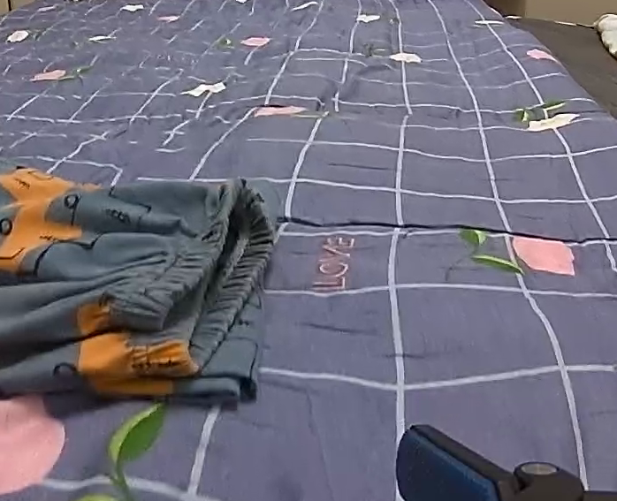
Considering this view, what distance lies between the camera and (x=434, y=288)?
0.32 m

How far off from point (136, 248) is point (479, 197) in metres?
0.25

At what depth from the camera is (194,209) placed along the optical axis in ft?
0.98

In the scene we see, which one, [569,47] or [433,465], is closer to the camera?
[433,465]

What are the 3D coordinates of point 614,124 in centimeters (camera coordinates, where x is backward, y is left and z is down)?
(-52.2, -27.1, -10.9)

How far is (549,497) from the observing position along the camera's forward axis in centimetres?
8.3

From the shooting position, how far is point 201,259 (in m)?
0.26

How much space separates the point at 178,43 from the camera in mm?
899

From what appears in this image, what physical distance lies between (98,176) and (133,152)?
60 mm

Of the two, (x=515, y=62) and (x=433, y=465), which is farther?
(x=515, y=62)

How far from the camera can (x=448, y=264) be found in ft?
1.12

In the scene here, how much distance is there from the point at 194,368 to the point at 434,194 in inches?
9.70

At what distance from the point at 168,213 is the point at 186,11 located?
104.0cm

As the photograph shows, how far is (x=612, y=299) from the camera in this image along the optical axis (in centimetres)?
31.5

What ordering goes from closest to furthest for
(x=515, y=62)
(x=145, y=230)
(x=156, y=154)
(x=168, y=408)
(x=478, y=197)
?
(x=168, y=408), (x=145, y=230), (x=478, y=197), (x=156, y=154), (x=515, y=62)

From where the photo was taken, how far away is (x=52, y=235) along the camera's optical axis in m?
0.30

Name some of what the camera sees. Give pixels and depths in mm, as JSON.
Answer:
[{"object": "quilt", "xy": [445, 330], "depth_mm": 288}]

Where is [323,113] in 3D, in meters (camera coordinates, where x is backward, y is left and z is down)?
(-0.567, -0.015, -0.119)
